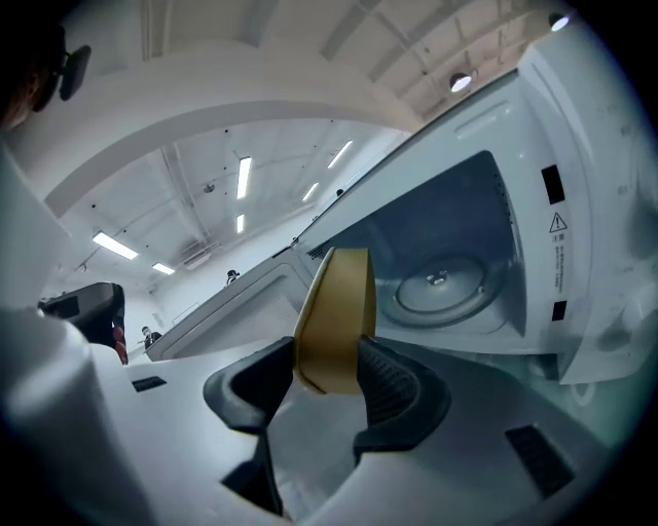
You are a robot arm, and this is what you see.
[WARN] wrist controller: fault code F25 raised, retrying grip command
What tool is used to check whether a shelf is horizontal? A spirit level
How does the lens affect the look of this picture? It's a wide fisheye view, with curved lines and dark, rounded corners.
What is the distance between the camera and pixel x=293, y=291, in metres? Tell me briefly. The camera is separated from pixel x=293, y=291 by 0.28 m.
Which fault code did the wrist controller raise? The wrist controller raised fault code F25.
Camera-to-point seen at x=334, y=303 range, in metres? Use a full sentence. In camera coordinates, the point seen at x=334, y=303 has a depth of 0.11 m.
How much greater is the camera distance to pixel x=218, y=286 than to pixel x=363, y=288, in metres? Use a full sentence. Pixel x=218, y=286 is more remote from the camera than pixel x=363, y=288 by 4.71 m.
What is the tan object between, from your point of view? Your two black gripper fingers
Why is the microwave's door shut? It isn't shut; the door is open.
